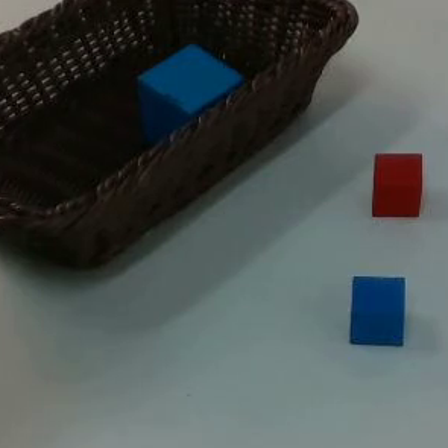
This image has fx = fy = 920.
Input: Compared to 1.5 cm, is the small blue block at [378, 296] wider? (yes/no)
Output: yes
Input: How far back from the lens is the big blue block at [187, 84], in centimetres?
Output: 58.4
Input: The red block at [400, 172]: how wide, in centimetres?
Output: 2.9
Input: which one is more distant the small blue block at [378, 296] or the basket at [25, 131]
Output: basket
